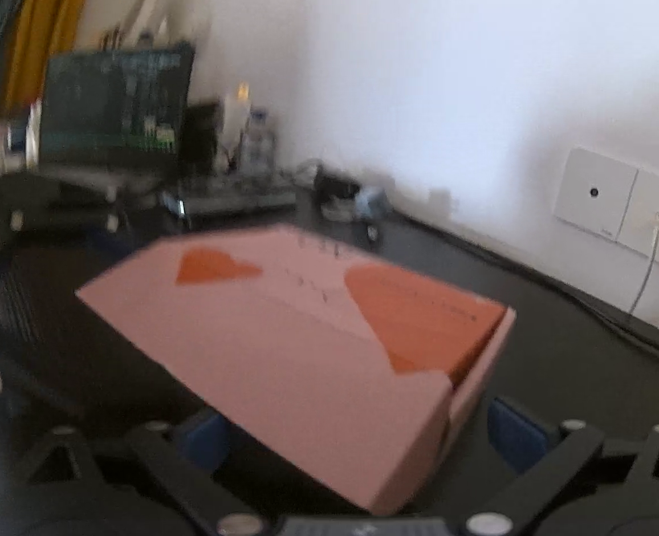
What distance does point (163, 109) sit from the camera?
2.279 ft

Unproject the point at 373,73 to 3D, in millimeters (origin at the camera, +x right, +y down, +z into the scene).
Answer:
(63, -305, 607)

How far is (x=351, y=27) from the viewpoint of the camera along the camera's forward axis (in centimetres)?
61.8

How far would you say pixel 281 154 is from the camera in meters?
0.798

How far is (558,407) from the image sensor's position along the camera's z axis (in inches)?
9.19

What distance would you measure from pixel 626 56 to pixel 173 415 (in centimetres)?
53.5

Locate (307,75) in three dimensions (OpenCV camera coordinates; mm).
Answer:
(-44, -349, 709)

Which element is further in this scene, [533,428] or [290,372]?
[290,372]

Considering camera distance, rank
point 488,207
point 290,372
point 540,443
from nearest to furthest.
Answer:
1. point 540,443
2. point 290,372
3. point 488,207

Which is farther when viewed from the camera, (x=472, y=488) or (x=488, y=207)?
(x=488, y=207)

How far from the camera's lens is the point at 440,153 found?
0.552 m

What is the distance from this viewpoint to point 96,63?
662mm

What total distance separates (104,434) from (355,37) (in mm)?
652

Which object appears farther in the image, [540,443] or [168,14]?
[168,14]

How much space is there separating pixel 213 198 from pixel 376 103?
0.291m

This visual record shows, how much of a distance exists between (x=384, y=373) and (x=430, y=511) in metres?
0.088

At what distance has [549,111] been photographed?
426 mm

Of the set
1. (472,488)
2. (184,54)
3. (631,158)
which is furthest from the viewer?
(184,54)

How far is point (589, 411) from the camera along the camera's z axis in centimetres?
23.1

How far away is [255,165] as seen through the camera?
0.793 metres

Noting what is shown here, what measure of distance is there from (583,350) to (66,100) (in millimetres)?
933

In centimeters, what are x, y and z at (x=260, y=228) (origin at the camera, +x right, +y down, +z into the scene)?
(-7.8, -4.5, 47.2)
